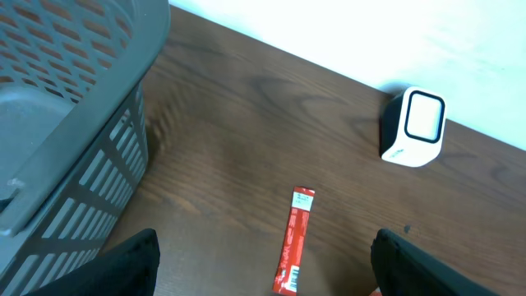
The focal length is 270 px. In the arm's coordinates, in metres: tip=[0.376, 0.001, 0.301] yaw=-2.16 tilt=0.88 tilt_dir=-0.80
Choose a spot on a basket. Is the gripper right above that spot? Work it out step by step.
Basket: at (80, 45)
Where the gripper would land: (207, 255)
Offset right in the image ≈ -0.146 m
Offset up in the image ≈ 0.178 m
Image right, in the arm's axes = (cos(yaw), sin(yaw)) = (cos(-2.16), sin(-2.16)) = (-0.556, -0.831)
Image up, in the arm's axes = (-sin(yaw), cos(yaw)) = (0.831, -0.556)
Move = offset right × image right + offset up × image up = -0.146 × (-0.556, -0.831) + 0.178 × (0.831, -0.556) = (0.229, 0.022) m
Goal = tip + move = (0.376, 0.001) + (0.229, 0.022) = (0.605, 0.023) m
Length of the move = √(0.229² + 0.022²) = 0.230 m
Lined up (within 0.02 m)? 0.230 ≥ 0.02, so no
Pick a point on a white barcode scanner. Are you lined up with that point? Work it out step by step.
White barcode scanner: at (413, 116)
Where the gripper would land: (207, 255)
Offset right in the image ≈ 0.320 m
Offset up in the image ≈ 0.223 m
Image right, in the arm's axes = (cos(yaw), sin(yaw)) = (cos(-2.16), sin(-2.16)) = (-0.556, -0.831)
Image up, in the arm's axes = (-sin(yaw), cos(yaw)) = (0.831, -0.556)
Move = offset right × image right + offset up × image up = 0.320 × (-0.556, -0.831) + 0.223 × (0.831, -0.556) = (0.007, -0.390) m
Goal = tip + move = (0.376, 0.001) + (0.007, -0.390) = (0.383, -0.389) m
Length of the move = √(0.007² + (-0.390)²) = 0.390 m
Lined up (within 0.02 m)? 0.390 ≥ 0.02, so no
